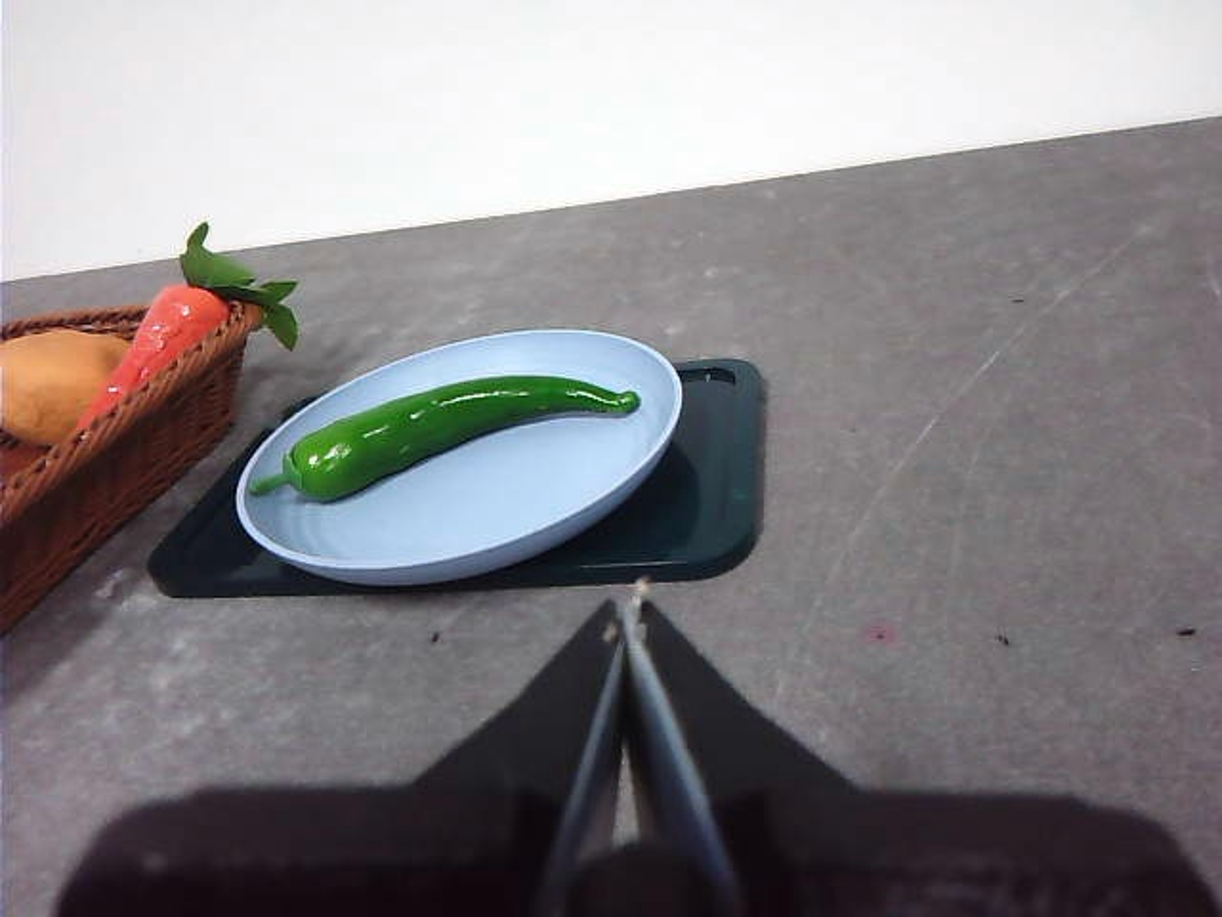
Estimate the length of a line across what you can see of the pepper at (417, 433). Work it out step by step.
Physical span ≈ 15.7 cm
Edge pixels: (254, 482), (587, 383)
Apparent span = √((587 − 254)² + (482 − 383)²) = 347 px
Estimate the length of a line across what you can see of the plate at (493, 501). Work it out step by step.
Physical span ≈ 19.0 cm
Edge pixels: (247, 531), (680, 387)
Apparent span = √((680 − 247)² + (531 − 387)²) = 456 px
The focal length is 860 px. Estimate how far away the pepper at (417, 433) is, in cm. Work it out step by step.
Distance from the camera = focal length × physical span / apparent span = 860 × 15.7 / 347 = 38.9 cm
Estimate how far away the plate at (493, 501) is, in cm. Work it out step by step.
Distance from the camera = focal length × physical span / apparent span = 860 × 19.0 / 456 = 35.8 cm
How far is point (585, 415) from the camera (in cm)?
42.5
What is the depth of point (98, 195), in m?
0.817
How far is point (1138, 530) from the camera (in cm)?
29.9
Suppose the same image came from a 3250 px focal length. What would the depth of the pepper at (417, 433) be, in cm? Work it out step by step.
Distance from the camera = focal length × physical span / apparent span = 3250 × 15.7 / 347 = 147.0 cm
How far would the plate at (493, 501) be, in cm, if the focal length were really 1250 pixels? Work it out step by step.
Distance from the camera = focal length × physical span / apparent span = 1250 × 19.0 / 456 = 52.1 cm
